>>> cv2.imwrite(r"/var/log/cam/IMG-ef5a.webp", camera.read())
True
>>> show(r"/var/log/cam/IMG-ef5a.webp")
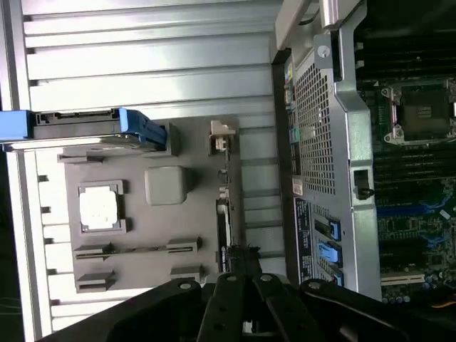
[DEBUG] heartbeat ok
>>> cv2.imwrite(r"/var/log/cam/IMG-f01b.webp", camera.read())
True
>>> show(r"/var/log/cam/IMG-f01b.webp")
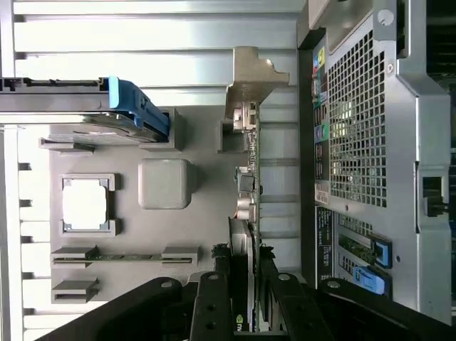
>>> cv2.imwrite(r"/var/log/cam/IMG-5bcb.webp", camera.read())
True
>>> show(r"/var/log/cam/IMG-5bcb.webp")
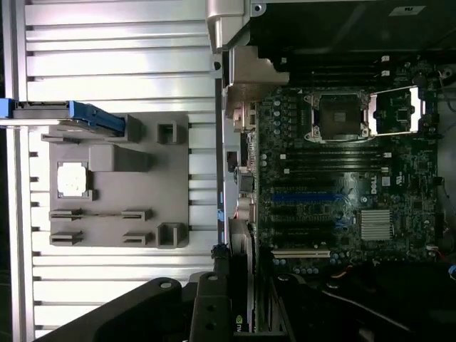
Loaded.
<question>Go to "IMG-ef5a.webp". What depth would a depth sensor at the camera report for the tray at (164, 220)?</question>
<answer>Roughly 34.5 cm.</answer>
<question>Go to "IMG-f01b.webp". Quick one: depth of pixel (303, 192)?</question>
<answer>Roughly 28.7 cm.</answer>
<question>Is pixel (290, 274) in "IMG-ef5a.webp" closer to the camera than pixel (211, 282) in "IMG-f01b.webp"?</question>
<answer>No.</answer>
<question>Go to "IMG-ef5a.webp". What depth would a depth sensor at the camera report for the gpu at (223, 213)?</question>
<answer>Roughly 27.4 cm.</answer>
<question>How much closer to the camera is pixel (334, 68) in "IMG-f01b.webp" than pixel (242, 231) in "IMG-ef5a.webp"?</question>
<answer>12.1 cm.</answer>
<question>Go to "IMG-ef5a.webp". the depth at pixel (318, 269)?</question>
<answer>Roughly 31.9 cm.</answer>
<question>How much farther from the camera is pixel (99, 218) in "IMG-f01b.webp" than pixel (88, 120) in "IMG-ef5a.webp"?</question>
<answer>8.3 cm.</answer>
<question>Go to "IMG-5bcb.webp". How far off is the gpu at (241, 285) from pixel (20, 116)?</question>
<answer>Roughly 28.7 cm.</answer>
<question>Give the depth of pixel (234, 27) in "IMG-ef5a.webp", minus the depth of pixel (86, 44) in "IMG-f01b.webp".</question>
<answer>4.5 cm.</answer>
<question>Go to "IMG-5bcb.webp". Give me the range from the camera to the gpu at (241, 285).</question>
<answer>Roughly 13.4 cm.</answer>
